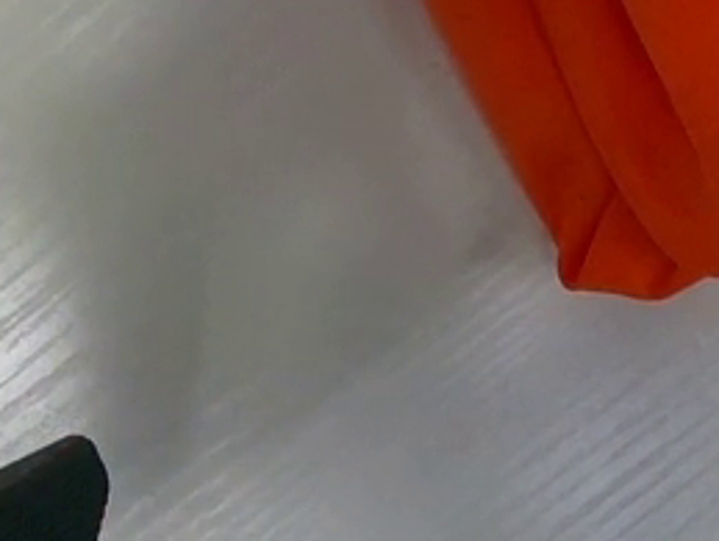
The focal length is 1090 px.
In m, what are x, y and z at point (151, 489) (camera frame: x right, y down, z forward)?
(-0.038, 0.040, 0.202)

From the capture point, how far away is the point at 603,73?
17.0cm

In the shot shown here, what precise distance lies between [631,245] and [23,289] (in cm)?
10.4

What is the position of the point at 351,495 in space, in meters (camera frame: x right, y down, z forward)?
(-0.001, 0.043, 0.206)

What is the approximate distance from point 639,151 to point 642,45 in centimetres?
1.6

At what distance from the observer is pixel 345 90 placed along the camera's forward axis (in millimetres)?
191

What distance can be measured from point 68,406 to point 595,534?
0.103 meters

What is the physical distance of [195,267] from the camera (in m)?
0.195

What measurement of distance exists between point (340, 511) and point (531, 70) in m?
0.089

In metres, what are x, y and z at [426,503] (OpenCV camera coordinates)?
(0.013, 0.045, 0.207)

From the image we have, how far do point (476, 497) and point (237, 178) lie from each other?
0.075 metres

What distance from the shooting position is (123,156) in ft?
0.625

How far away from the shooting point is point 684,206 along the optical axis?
0.554 ft

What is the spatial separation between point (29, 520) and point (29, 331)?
0.074 meters

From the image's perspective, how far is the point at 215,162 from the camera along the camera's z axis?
0.192 m

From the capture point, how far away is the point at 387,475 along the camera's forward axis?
0.205 metres

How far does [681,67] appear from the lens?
6.31 inches

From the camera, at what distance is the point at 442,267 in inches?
7.81
